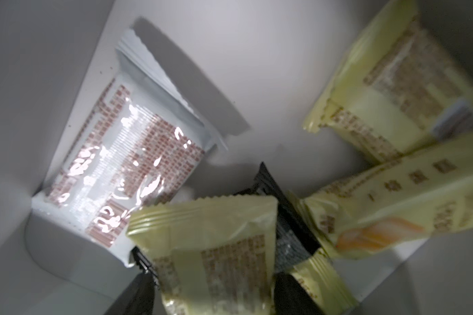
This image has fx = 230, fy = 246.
Prompt: how far is the black packet at (298, 245) off the gripper centerline, left or right? No need to be exact.
Response: Right: 3 cm

Prompt: The pale yellow packet at (200, 262) closer than 1 cm to the fingertips?
Response: No

Prompt: how much do we translate the arm in the plane at right angles to the fingers to target the white packet at (141, 145)
No need to be exact.
Response: Left: 3 cm, up: 5 cm

Prompt: What depth would a depth sensor at the camera report for the black packet at (298, 245)? No need to be exact.
Response: 10 cm

